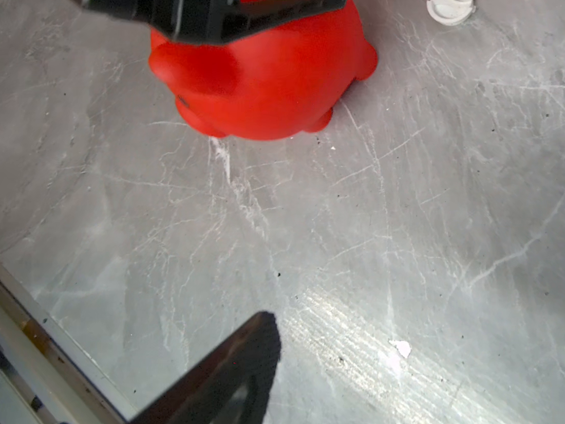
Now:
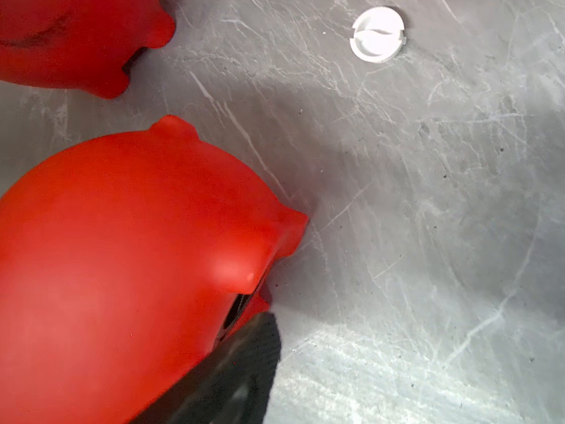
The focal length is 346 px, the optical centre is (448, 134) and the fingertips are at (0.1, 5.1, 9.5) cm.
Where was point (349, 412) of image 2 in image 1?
[385, 305]
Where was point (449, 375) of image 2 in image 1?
[473, 292]
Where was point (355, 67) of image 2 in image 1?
[427, 26]
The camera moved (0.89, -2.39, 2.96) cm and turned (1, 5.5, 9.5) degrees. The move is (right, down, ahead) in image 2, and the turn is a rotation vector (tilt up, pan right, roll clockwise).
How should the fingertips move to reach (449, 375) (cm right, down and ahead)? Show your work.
Same point in image 1: (473, 292)
Lens distortion: small
With the camera's turn undone = (473, 292) rotated by (-1, -5.5, -9.5) degrees = (466, 295)
Shift in y = 295 - 375 = -80 px
Pixels from centre = 295 - 134 = 161 px
Depth = (focal length · move down - pixels from centre · move ahead) / shift = (346 · (-2.39) - 161 · 2.96) / (-80) = (-826.94 - 476.56) / (-80) = -1303.5 / (-80) = 16.3 cm
Right of the camera ≈ 0.1 cm
Down from the camera ≈ 10.6 cm
Offset = (right, down, depth) - fingertips = (0.1, 10.6, 16.3) - (0.1, 5.1, 9.5) = (0.0, 5.5, 6.8) cm
Would the fingertips close on that exact spot? no
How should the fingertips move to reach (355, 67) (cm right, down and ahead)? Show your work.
Same point in image 1: (427, 26)
Lens distortion: small, but non-square pixels can throw off triangulation
Estimated depth ≈ 22.5 cm
Right of the camera ≈ -6.0 cm
Down from the camera ≈ -4.0 cm
Offset = (right, down, depth) - fingertips = (-6.0, -4.0, 22.5) - (0.1, 5.1, 9.5) = (-6.1, -9.1, 13.0) cm
Would the fingertips close on that exact spot? no
